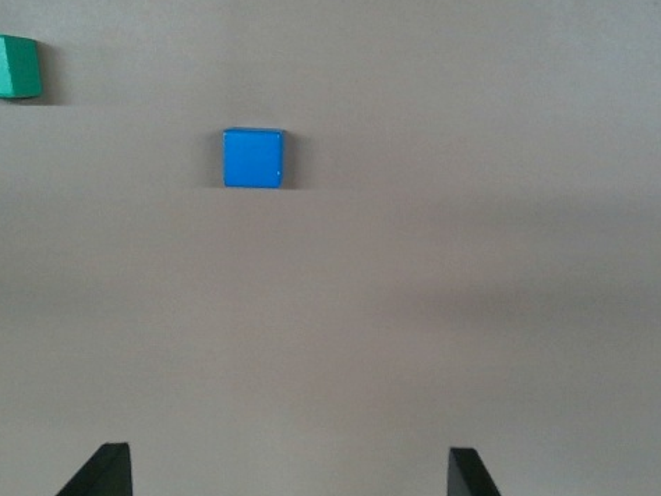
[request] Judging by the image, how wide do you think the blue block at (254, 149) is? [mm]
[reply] 51 millimeters
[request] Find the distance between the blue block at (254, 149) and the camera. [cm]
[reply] 47.7 centimeters
